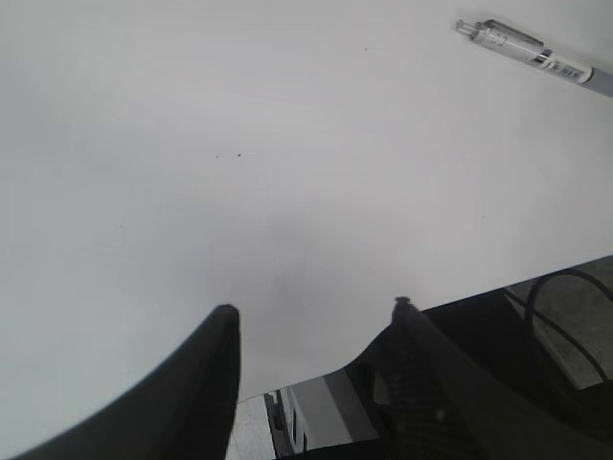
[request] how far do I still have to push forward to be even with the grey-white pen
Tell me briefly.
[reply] Around 21.4 centimetres to go.
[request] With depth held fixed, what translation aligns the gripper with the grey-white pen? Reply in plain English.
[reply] 13.7 centimetres to the right and 6.0 centimetres up, then it's aligned.
